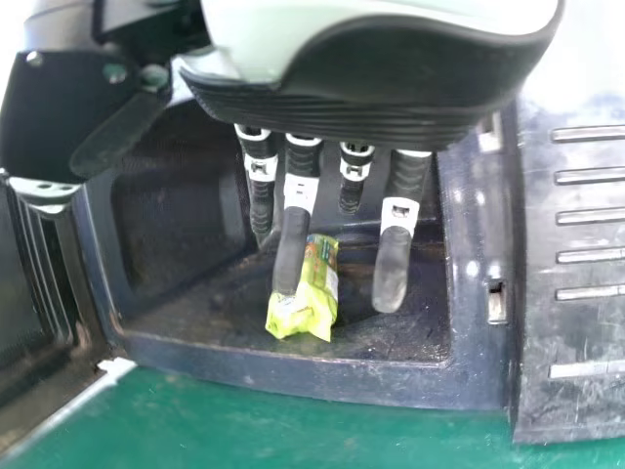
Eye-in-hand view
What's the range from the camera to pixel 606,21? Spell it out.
eleven centimetres

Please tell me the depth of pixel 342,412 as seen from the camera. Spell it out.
twenty-two centimetres

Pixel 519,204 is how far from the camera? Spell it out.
fifteen centimetres

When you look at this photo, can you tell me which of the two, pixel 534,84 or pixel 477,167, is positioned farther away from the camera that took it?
pixel 477,167

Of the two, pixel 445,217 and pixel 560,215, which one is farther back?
pixel 445,217

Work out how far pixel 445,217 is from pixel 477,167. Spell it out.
three centimetres

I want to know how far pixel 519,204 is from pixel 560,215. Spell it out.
two centimetres

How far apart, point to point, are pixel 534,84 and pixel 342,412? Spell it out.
twenty-three centimetres

